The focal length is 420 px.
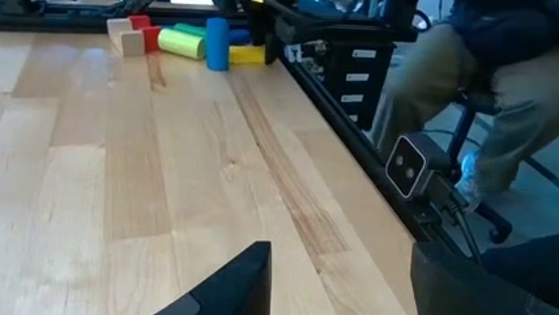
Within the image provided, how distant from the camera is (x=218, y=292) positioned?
0.242ft

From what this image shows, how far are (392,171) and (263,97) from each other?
0.666 ft

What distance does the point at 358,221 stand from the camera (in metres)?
0.340

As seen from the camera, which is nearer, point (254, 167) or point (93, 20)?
point (254, 167)

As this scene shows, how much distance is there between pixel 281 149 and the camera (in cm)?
41.7

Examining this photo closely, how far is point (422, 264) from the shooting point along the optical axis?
3.70 inches

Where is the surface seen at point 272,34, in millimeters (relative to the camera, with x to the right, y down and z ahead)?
(-9, -166, 589)

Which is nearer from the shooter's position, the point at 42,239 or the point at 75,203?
the point at 42,239

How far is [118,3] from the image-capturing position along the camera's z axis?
0.613 meters

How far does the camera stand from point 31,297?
0.247m

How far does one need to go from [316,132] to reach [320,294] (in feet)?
0.707

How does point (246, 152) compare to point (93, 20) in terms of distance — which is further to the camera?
point (93, 20)

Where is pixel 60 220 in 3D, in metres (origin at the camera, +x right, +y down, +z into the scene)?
(-0.157, 0.045, 0.304)

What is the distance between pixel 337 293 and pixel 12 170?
0.274 meters

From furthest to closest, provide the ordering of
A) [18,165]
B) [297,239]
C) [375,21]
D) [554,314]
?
[375,21], [18,165], [297,239], [554,314]

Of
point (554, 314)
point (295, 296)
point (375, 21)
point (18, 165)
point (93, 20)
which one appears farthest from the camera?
point (375, 21)

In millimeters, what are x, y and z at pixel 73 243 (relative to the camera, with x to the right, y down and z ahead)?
(-139, 59, 286)

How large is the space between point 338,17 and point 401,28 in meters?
0.115

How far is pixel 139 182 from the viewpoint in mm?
350

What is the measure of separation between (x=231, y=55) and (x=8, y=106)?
26.8 centimetres

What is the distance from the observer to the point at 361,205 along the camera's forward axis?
35.7 cm

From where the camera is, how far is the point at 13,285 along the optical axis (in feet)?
0.831

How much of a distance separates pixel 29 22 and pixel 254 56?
0.302m
